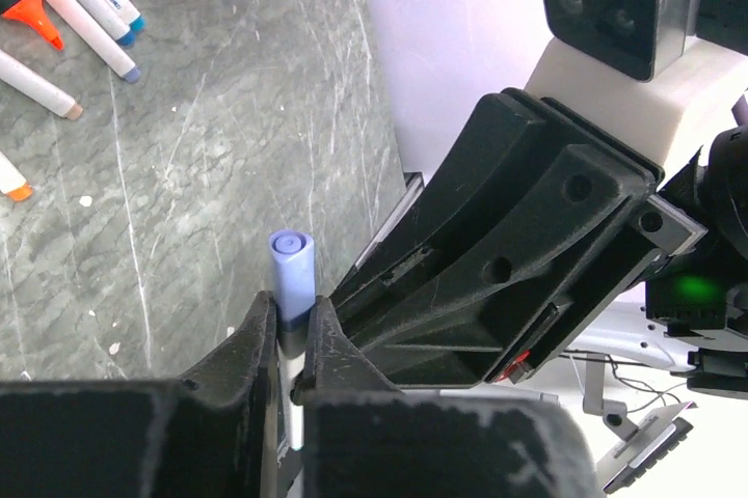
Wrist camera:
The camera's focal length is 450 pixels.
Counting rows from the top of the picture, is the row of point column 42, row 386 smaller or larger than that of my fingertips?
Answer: larger
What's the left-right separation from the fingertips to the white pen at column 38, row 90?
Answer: 145 millimeters to the left
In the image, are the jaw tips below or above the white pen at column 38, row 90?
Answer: below
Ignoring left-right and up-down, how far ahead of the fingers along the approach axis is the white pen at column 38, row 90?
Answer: 136 millimeters
